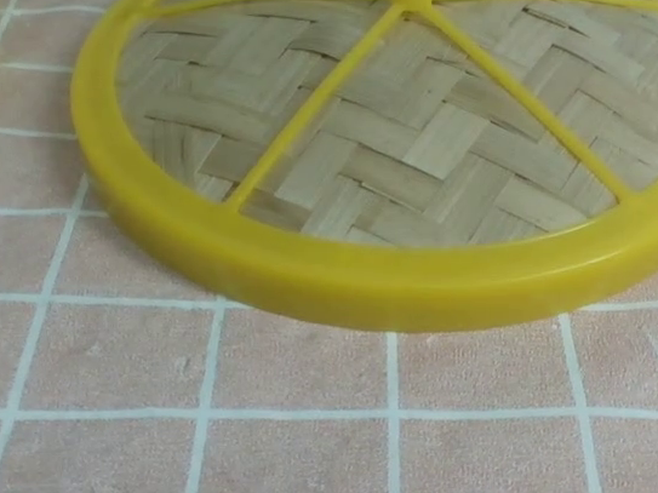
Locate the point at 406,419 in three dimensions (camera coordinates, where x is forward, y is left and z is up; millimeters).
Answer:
(280, -20, -45)

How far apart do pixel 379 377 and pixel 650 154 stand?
111 mm

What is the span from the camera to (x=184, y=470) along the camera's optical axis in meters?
0.270

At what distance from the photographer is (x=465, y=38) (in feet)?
1.141

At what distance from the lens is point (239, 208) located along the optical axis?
31.5 centimetres

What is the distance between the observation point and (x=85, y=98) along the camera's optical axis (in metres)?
0.362

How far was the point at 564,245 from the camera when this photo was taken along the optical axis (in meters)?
0.302

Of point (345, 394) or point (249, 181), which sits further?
point (249, 181)

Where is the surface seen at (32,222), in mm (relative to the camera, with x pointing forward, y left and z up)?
(342, 91, 7)

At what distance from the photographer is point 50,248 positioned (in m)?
0.332

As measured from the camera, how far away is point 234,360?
0.297 metres

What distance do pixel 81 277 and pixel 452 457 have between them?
0.122 m

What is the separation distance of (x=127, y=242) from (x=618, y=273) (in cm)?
14.5

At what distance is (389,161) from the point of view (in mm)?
319

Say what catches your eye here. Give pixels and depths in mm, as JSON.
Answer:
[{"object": "lid", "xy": [408, 121], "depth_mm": 328}]

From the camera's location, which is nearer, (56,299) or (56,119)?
(56,299)

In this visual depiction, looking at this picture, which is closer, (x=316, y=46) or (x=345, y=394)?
(x=345, y=394)

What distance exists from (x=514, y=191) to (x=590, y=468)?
0.277 ft
